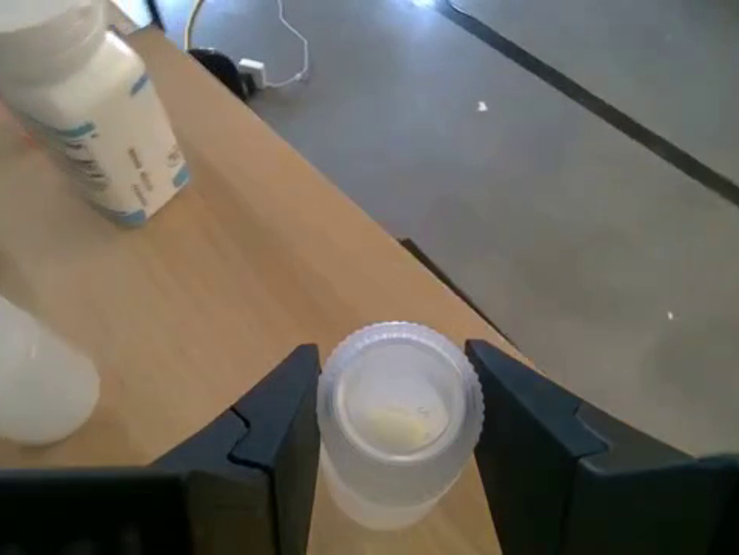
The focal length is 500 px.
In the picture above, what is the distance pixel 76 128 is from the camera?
15.1 cm

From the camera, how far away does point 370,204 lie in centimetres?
141.9

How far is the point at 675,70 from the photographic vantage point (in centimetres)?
170.2

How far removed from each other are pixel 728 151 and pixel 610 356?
0.822 metres

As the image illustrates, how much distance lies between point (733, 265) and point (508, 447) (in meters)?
1.576

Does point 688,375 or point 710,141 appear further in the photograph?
point 710,141

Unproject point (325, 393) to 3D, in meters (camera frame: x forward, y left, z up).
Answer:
(0.089, 0.008, -0.021)

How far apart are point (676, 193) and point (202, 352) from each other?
161.3 centimetres

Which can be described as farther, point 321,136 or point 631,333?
point 321,136

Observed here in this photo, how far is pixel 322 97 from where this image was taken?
1618mm

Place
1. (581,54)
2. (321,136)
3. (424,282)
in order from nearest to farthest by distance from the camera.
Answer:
(424,282) → (321,136) → (581,54)

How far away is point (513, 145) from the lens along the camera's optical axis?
1.534 metres

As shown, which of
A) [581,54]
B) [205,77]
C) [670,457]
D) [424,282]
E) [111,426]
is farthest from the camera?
[581,54]

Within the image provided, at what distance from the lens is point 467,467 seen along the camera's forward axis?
156 millimetres

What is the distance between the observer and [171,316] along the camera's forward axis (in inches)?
6.94

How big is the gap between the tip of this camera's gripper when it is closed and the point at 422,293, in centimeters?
7.7

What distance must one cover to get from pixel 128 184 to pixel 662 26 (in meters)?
2.154

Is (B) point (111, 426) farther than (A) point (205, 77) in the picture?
No

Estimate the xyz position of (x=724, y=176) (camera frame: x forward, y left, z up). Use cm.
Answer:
(149.0, -103.3, 29.4)

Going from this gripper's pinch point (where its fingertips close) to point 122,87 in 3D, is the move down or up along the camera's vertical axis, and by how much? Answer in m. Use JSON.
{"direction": "up", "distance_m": 0.079}

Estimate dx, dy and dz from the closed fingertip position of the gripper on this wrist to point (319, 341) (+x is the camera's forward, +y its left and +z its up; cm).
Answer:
(6.4, 2.3, -0.4)

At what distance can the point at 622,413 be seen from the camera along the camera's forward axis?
1151mm

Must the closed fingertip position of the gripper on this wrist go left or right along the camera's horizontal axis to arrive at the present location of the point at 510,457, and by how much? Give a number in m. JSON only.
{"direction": "right", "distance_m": 0.017}

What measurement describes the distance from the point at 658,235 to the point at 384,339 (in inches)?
60.01

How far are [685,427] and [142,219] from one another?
1.288 meters

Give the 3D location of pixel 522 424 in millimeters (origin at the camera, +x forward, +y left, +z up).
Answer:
(75, -23, -22)

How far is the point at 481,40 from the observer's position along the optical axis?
5.778 feet
